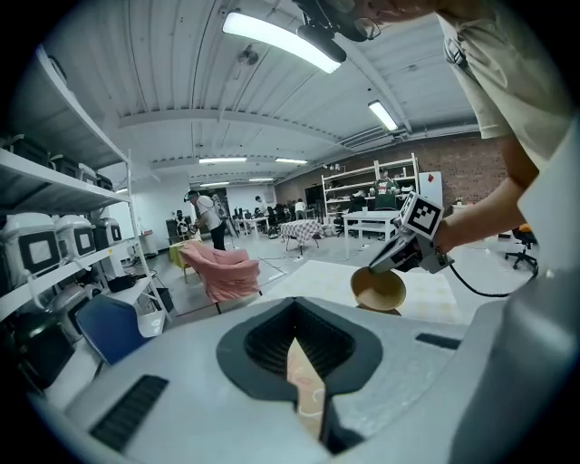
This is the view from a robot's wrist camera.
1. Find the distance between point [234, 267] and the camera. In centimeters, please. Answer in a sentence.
Point [234, 267] is at a depth of 116.1 centimeters.
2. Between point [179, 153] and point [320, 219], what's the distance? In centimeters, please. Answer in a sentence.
Taking depth into account, point [179, 153] and point [320, 219] are 513.9 centimeters apart.
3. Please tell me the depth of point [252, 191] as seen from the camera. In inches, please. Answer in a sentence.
The camera sees point [252, 191] at a depth of 224.7 inches.
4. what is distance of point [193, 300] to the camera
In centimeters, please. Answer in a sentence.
The camera sees point [193, 300] at a depth of 162.1 centimeters.
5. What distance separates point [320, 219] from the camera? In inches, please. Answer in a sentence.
The distance between the lens and point [320, 219] is 213.4 inches.
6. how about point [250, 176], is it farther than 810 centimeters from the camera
No
